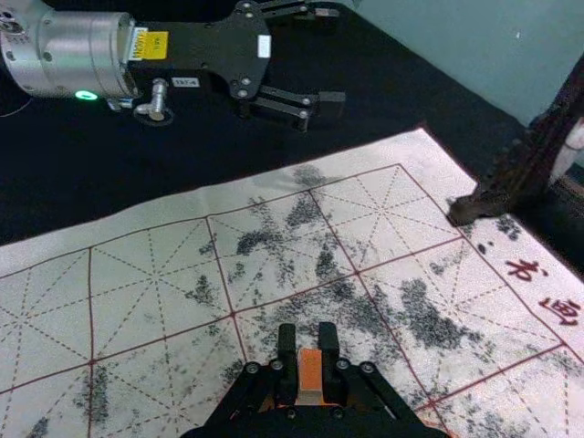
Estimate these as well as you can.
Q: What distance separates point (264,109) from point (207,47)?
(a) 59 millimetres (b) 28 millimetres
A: (a)
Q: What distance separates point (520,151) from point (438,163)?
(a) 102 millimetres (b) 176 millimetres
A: (a)
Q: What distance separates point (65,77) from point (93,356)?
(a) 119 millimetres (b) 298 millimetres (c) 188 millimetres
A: (c)
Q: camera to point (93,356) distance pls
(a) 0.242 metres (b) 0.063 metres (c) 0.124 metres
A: (a)
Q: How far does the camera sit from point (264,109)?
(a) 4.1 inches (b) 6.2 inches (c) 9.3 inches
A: (c)
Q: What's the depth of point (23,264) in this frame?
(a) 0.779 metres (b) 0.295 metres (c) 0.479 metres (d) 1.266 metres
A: (b)
